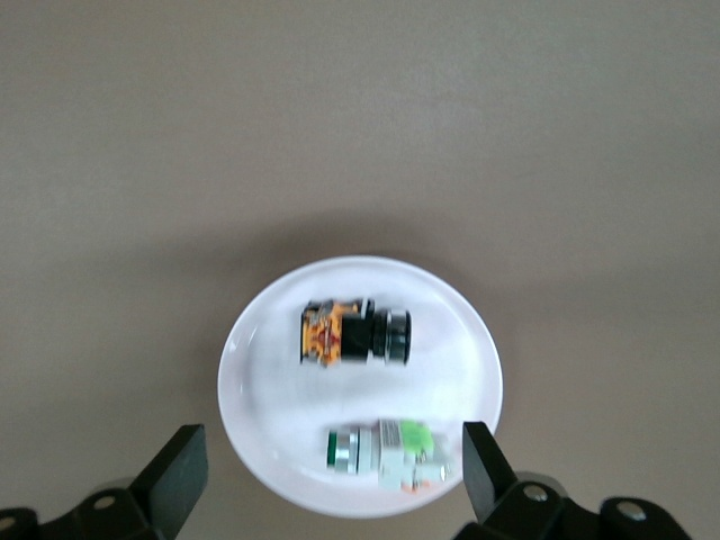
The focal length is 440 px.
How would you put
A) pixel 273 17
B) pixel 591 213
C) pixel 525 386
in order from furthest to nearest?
pixel 525 386, pixel 591 213, pixel 273 17

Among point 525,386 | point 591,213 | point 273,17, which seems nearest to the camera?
point 273,17

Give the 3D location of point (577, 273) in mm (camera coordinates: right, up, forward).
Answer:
(141, -1, 284)

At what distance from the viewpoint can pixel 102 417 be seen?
1.012 feet

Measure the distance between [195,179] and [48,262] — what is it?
0.375 ft

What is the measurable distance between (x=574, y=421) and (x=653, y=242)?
0.441ft

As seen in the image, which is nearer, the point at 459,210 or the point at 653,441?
the point at 459,210

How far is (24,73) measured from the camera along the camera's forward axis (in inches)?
10.14

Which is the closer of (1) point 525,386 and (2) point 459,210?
(2) point 459,210

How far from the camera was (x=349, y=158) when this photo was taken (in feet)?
0.881

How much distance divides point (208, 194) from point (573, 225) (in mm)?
233

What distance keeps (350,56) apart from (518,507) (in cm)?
24.3

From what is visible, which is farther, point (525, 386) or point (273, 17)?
point (525, 386)

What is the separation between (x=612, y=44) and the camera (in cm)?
25.3

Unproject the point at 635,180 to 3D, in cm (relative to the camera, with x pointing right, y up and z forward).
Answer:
(17.1, 5.7, 27.1)

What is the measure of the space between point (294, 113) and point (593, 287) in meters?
0.223

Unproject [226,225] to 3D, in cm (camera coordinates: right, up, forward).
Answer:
(-8.7, 3.0, 27.8)

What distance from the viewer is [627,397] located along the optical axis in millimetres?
304

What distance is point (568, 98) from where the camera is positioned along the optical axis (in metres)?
0.260

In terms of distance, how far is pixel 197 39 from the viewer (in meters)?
0.253

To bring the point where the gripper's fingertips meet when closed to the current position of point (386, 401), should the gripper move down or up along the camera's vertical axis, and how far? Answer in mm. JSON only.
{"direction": "down", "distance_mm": 29}

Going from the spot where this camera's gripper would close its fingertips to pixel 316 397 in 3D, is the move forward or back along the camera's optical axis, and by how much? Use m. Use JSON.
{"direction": "forward", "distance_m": 0.134}

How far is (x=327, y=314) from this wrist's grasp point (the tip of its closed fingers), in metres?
0.111

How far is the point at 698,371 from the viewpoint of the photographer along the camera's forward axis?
0.300 meters

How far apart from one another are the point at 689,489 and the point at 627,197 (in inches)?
8.96

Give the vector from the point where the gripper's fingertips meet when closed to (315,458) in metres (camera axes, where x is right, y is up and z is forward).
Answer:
(-0.022, -0.071, 0.139)

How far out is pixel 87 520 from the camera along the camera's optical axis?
0.097m
